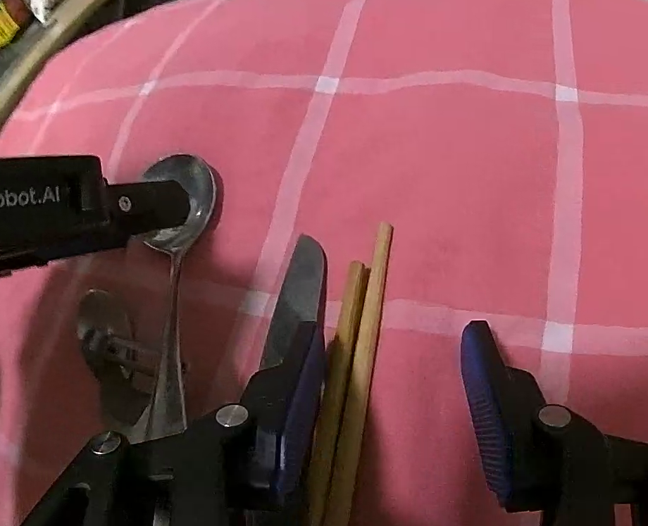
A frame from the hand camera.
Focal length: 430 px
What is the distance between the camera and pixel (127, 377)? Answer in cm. 15
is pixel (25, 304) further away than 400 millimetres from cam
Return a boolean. false
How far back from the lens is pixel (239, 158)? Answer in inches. 7
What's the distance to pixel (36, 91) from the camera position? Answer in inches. 11
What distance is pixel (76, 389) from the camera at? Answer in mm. 156
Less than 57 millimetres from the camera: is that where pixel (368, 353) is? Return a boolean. false
